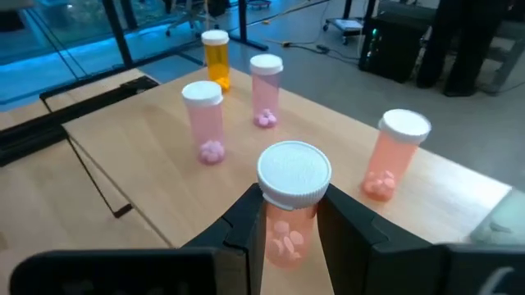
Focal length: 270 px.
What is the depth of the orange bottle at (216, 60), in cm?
27.0
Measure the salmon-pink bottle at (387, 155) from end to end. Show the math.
True span: about 6.4 cm
Edges: (365, 194), (412, 112)
Apparent span = sqrt((412 - 365)^2 + (194 - 112)^2) = 95 px
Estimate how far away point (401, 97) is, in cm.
223.1
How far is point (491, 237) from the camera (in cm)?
15.3
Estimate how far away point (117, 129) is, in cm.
24.4
